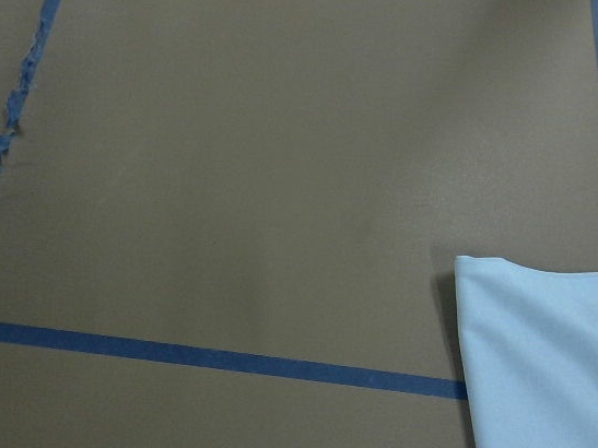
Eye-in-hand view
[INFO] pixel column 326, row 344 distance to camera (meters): 0.287
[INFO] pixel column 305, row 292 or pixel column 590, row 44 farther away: pixel column 590, row 44
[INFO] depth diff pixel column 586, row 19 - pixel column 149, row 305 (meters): 0.119
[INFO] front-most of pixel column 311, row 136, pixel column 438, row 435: pixel column 438, row 435
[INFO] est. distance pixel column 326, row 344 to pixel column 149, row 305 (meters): 0.101
